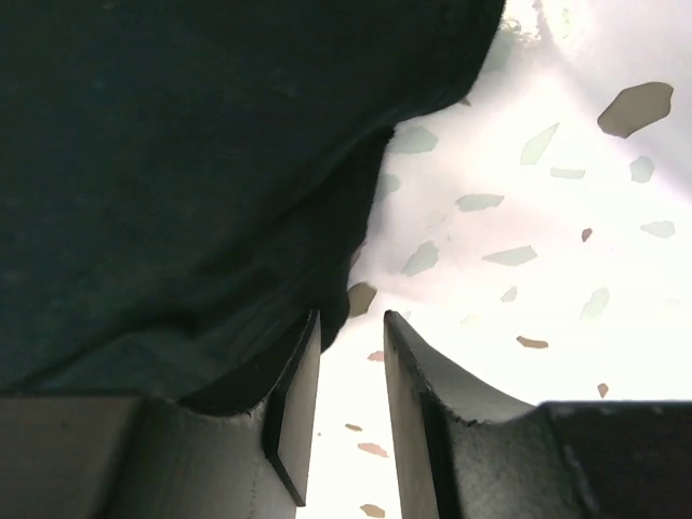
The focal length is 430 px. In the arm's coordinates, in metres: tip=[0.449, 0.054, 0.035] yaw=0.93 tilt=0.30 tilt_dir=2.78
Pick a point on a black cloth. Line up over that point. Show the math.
Black cloth: pixel (193, 145)
Spot straight below the gripper: (356, 279)
Offset right in the picture ~ -0.053 m
Offset up in the picture ~ 0.054 m
Picture right, in the arm's axes = (cos(yaw), sin(yaw)) = (cos(0.93), sin(0.93)) = (0.598, 0.802)
Picture up, in the arm's axes = (-sin(yaw), cos(yaw)) = (-0.802, 0.598)
Move = offset right * picture right + offset up * picture up = -0.053 * (0.598, 0.802) + 0.054 * (-0.802, 0.598) = (-0.075, -0.010) m
Goal = tip + move = (0.449, 0.054) + (-0.075, -0.010) = (0.374, 0.044) m
Length of the move = sqrt((-0.075)**2 + (-0.010)**2) = 0.076 m
Lined up before the move (within 0.02 m)? 0.076 >= 0.02, so no
